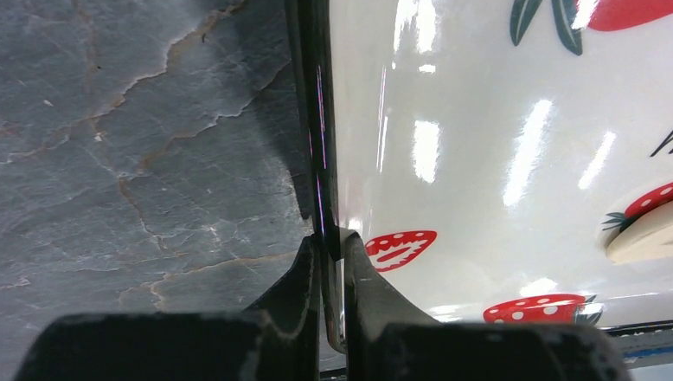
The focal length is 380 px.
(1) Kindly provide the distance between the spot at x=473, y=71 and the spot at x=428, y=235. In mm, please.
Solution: About 78 millimetres apart.
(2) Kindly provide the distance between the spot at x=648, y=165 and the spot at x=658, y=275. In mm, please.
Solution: About 120 millimetres apart.
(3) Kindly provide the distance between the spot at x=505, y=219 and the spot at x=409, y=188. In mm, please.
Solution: About 52 millimetres apart.
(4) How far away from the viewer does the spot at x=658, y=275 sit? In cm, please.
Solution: 21.7 centimetres from the camera.
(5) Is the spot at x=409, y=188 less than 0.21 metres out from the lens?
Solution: yes
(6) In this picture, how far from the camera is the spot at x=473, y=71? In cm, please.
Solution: It's 10.4 centimetres away.
